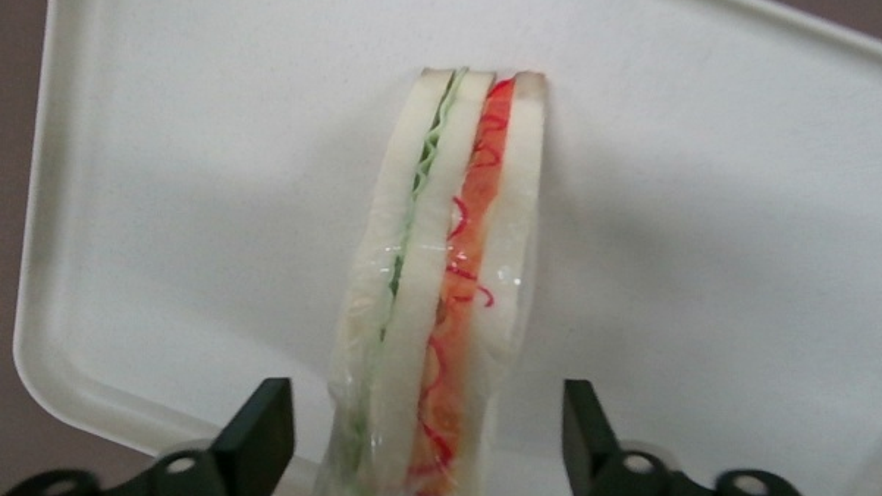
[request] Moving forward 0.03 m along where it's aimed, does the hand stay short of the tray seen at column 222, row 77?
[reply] Yes
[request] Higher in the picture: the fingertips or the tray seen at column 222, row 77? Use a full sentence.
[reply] In the picture, the tray seen at column 222, row 77 appears higher than the fingertips.
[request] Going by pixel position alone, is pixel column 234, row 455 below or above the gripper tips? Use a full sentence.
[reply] Pixel column 234, row 455 appears below the gripper tips in the photo.
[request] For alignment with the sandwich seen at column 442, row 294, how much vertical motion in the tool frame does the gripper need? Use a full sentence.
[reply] In the gripper's frame, the sandwich seen at column 442, row 294 sits relative to its pointing line, up or down, at 0.034 m up.
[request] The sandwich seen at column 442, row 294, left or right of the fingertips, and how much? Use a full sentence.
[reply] The off-center distance of the sandwich seen at column 442, row 294 from the gripper centerline is 0.004 m to the right.
